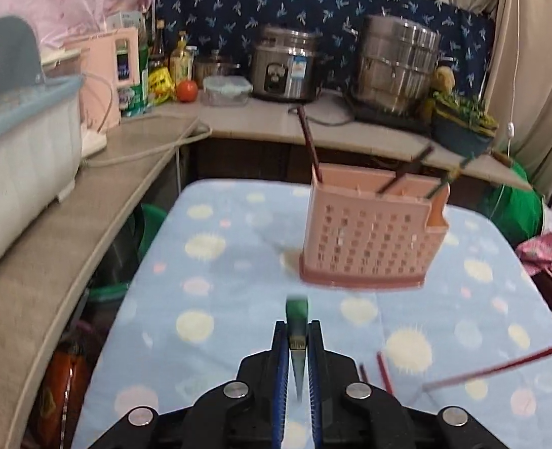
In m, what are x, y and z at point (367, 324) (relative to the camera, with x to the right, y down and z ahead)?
(0.113, 0.123, 0.360)

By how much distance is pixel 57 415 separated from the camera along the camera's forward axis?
0.32 meters

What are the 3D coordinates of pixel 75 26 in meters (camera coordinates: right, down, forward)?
(-0.572, -0.567, 0.606)

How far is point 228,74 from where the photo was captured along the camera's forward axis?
3.578 feet

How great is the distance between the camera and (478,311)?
378mm

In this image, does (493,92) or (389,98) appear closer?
(389,98)

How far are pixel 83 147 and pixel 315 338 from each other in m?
0.61

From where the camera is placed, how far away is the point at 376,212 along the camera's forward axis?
34.1cm

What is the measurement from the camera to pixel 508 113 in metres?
1.00

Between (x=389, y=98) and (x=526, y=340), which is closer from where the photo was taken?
(x=526, y=340)

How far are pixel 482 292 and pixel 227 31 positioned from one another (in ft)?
4.20

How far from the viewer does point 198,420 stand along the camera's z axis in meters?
0.06

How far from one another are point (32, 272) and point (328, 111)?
0.95 meters

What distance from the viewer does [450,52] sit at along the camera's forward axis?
1032mm

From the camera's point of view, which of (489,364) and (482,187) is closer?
(489,364)

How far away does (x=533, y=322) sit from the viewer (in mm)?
359

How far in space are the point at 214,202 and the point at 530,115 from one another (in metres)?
1.43

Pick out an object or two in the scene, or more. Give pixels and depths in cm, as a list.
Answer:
- green chopstick [297,325]: 10.8 cm
